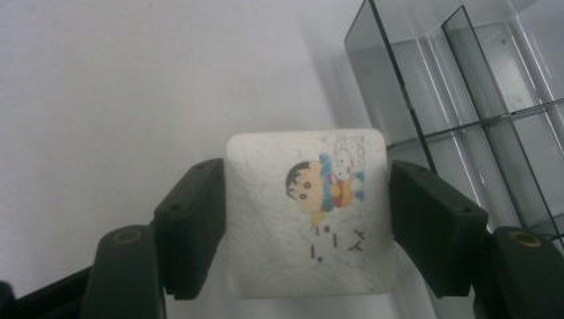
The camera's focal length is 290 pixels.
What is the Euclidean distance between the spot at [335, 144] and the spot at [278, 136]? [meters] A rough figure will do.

0.02 m

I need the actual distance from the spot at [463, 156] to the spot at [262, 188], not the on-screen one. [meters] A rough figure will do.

0.13 m

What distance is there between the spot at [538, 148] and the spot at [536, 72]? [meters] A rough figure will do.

0.05 m

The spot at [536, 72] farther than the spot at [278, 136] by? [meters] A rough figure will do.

0.08 m

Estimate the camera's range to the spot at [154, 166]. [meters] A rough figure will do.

0.14 m

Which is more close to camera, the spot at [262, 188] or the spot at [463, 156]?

the spot at [262, 188]

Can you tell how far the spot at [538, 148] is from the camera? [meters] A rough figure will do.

0.16 m

